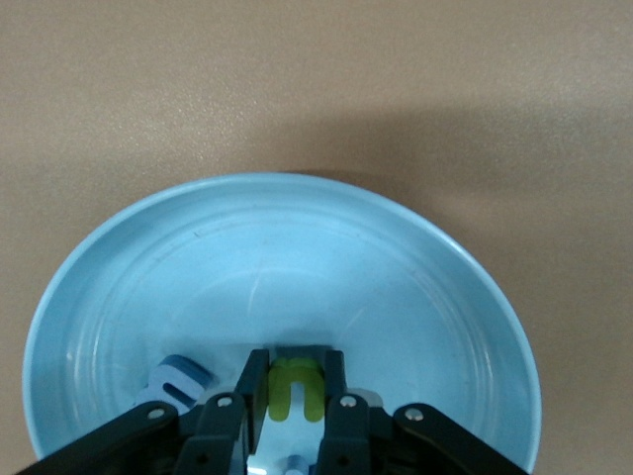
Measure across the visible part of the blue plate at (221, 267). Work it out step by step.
Physical size ≈ 17.3 cm
Edges: (36, 311), (520, 325)
Size in pixels = √((520 - 36)² + (325 - 311)²) = 484 px
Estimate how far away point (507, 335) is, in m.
0.135
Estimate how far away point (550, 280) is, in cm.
15.7
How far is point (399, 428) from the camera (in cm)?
10.7
